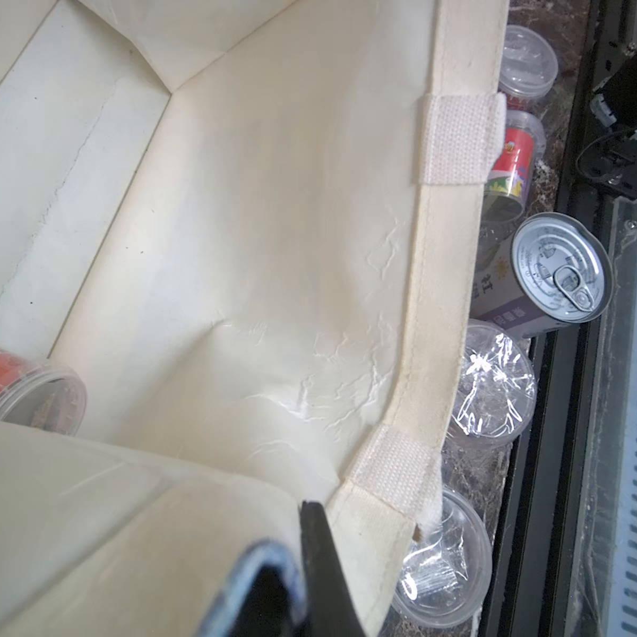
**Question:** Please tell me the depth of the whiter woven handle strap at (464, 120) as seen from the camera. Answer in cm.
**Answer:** 14.2 cm

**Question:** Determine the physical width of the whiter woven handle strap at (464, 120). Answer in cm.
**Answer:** 3.3 cm

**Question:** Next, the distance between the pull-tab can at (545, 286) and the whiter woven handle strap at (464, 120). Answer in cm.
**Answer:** 14.8 cm

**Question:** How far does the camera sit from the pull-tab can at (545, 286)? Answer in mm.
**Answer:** 237 mm

